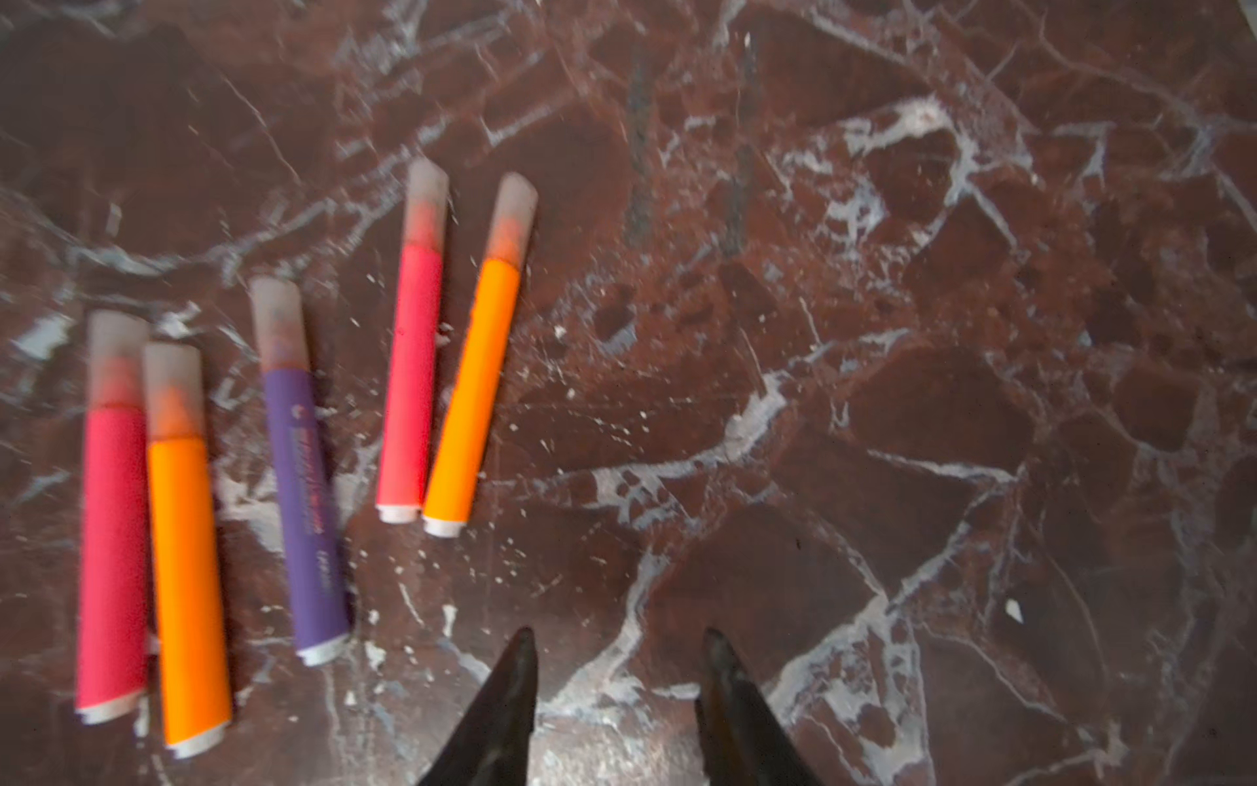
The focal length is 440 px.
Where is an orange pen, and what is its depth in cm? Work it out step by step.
Pixel: (460, 454)
Edges: (440, 536), (523, 178)
Size in the image = sqrt((523 - 440)^2 + (536 - 178)^2) = 367 px
True size: about 13.4 cm
Distance from the camera = focal length * true size / size in the image = 440 * 13.4 / 367 = 16.1 cm
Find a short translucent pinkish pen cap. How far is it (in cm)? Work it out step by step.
Pixel: (115, 331)
Edges: (118, 312), (118, 406)
Size in the image = 406 - 312 = 94 px
True size: about 3.5 cm
Distance from the camera = focal length * true size / size in the image = 440 * 3.5 / 94 = 16.4 cm
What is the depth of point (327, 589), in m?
0.15
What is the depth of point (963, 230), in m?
0.19
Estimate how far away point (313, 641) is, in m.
0.15
